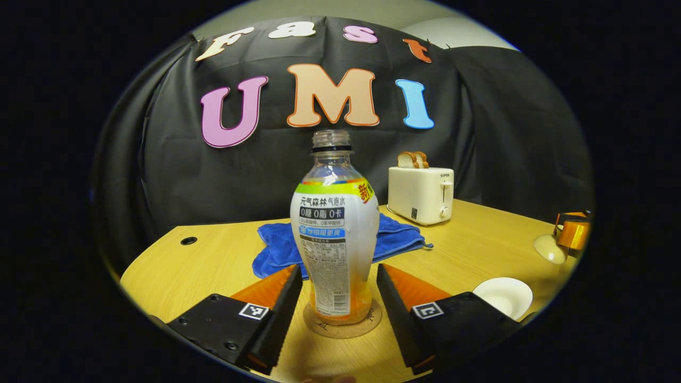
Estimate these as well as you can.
Let me know the depth of the spot at (241, 178).
19.9 in.
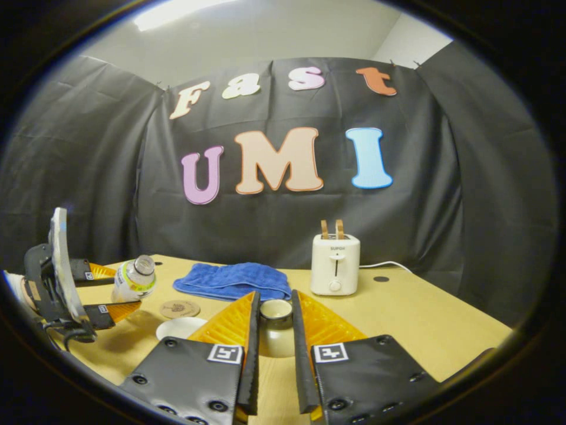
Let me know the depth of the spot at (433, 149).
22.4 in.
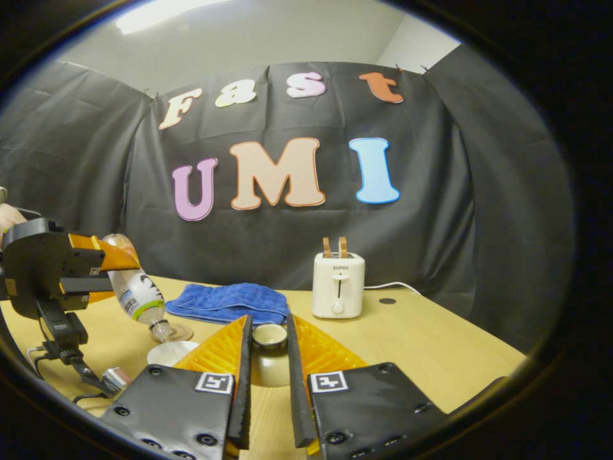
Let me know the depth of the spot at (218, 188).
32.7 in.
